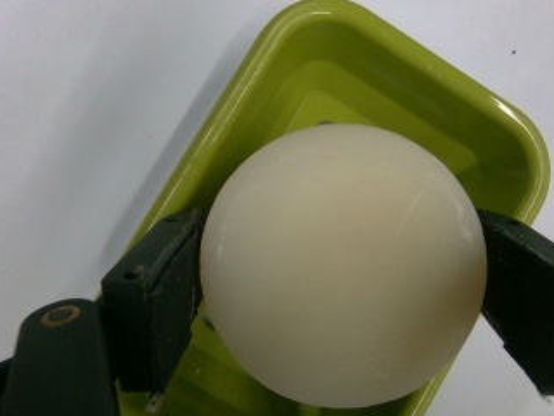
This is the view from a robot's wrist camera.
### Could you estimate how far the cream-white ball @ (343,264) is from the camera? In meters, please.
around 0.074 meters

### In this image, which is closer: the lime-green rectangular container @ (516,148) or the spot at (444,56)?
the lime-green rectangular container @ (516,148)

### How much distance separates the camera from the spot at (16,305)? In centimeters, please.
around 13.3 centimeters

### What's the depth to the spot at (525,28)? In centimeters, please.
around 13.9 centimeters

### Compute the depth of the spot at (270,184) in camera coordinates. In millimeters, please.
around 76 millimeters

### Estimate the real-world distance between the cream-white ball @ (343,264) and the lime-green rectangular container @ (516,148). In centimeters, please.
around 6.9 centimeters

